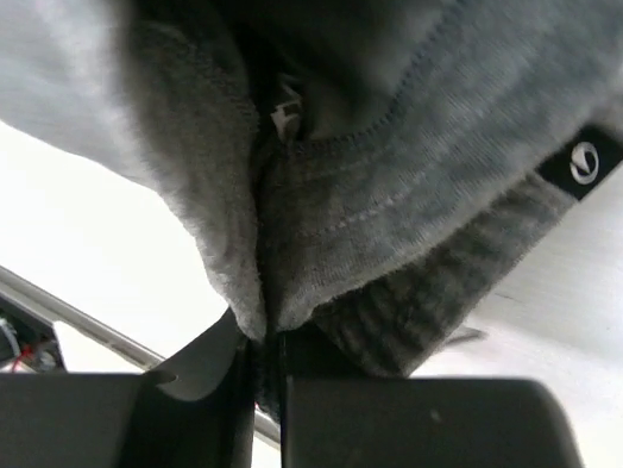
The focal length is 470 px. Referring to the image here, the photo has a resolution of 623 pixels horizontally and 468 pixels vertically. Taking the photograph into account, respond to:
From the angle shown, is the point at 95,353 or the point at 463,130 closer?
the point at 463,130

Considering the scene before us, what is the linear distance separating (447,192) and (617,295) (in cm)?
10.9

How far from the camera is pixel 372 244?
127mm

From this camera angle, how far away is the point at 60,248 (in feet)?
1.384

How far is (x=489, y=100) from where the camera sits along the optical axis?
0.424 ft

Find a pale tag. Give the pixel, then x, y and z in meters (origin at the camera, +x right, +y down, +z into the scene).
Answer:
(287, 120), at (-0.009, -0.042, 0.172)

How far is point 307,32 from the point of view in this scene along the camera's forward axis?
177 millimetres

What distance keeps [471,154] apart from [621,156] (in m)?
0.052

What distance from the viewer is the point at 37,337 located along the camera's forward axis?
1.698ft

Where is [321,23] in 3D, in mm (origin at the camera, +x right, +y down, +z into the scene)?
(4, -79, 174)

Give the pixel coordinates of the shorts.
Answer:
(388, 180)

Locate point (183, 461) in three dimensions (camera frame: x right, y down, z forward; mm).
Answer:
(-13, 22, 45)

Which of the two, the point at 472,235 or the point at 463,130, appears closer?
the point at 463,130

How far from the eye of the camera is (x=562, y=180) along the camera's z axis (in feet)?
0.477

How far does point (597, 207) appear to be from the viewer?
17.9 cm

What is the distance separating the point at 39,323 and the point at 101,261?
18.5 cm

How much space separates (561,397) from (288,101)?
0.595ft

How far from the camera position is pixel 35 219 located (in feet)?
1.400

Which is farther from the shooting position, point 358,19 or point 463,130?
point 358,19
